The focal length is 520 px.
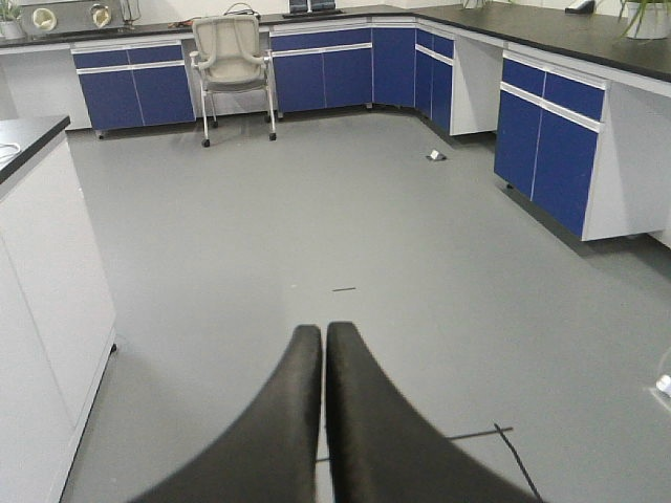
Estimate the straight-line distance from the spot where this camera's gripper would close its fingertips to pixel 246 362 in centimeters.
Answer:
155.8

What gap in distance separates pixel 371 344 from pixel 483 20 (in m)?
2.217

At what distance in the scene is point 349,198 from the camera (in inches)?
106.06

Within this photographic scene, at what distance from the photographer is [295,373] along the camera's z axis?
9.1 centimetres

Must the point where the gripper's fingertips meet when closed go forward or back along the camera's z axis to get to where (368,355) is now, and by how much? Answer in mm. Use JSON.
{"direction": "back", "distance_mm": 24}

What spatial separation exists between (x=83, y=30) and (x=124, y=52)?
1.166ft

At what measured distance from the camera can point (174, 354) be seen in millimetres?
1669

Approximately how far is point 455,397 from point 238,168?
2.219 metres

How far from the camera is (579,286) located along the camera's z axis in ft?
6.015

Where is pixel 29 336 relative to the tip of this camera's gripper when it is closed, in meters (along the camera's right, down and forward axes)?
(-0.639, 0.210, 1.017)

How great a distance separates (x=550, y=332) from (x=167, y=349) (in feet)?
4.033

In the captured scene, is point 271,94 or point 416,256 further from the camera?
point 271,94

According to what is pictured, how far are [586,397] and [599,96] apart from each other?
1003mm

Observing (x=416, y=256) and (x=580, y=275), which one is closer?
(x=580, y=275)

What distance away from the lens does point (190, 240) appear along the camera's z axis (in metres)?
2.404

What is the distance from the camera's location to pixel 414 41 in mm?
3772

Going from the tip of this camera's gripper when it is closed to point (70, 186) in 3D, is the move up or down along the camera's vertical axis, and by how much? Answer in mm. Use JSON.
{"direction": "up", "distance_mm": 148}

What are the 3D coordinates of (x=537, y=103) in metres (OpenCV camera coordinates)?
(0.897, -0.519, 2.158)

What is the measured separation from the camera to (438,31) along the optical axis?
330.1 centimetres

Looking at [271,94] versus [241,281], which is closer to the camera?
[241,281]

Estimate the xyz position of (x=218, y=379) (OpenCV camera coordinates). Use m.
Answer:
(-0.309, 0.456, 1.546)

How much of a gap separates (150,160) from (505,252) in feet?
8.122

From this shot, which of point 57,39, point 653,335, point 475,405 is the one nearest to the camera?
point 475,405

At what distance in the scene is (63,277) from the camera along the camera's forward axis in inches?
53.07

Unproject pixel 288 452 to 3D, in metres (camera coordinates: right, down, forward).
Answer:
(-0.004, 0.030, 0.068)

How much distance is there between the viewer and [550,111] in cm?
206.9

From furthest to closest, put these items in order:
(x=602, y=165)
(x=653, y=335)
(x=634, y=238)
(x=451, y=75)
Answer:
(x=451, y=75) → (x=634, y=238) → (x=602, y=165) → (x=653, y=335)
